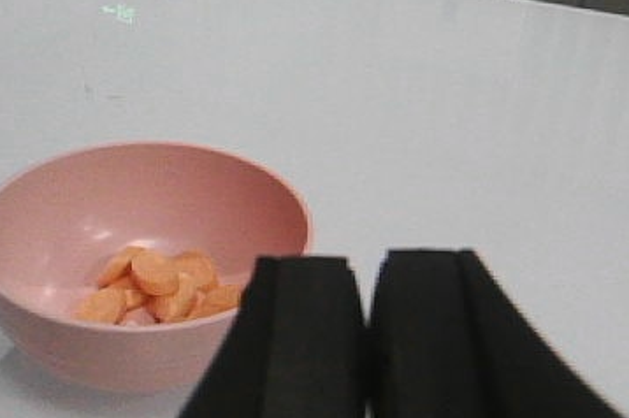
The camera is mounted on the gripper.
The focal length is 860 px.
**Question:** To center the gripper on the bowl seen at 53,225, go left or right?
**Answer:** left

**Question:** Estimate how much forward motion is left before the fingertips come level with the bowl seen at 53,225. (Unit: cm)
**Answer:** 23.9 cm

